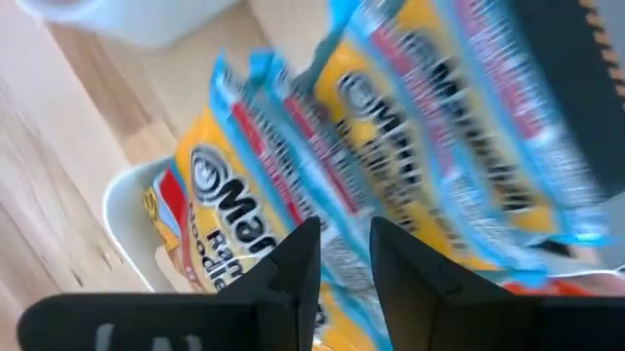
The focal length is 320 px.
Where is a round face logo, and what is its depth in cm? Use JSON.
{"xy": [209, 167], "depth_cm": 11.6}
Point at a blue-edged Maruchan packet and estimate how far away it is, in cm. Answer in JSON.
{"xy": [276, 155], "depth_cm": 11.7}
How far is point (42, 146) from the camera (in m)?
0.23
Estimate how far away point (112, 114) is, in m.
0.22
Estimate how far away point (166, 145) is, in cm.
22.7
